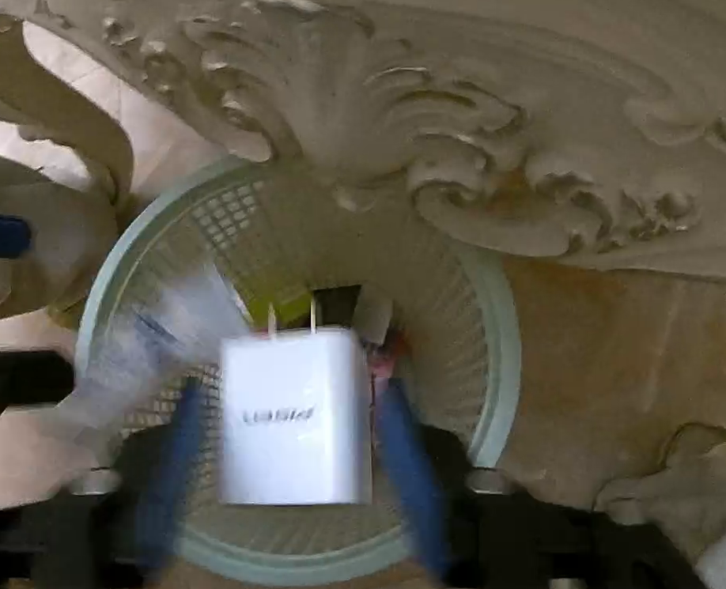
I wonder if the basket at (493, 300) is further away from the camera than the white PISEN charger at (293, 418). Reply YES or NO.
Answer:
YES
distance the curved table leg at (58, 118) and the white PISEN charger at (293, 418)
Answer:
around 42.3 centimeters
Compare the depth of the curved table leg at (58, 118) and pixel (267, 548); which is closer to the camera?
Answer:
pixel (267, 548)
